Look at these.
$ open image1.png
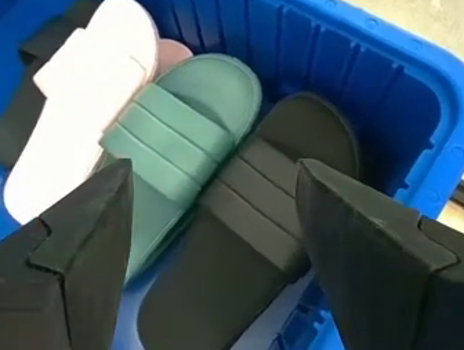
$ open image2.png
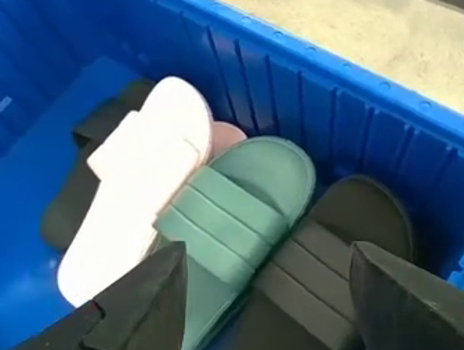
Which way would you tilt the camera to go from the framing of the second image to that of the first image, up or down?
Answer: down
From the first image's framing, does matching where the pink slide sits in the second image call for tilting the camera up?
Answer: yes
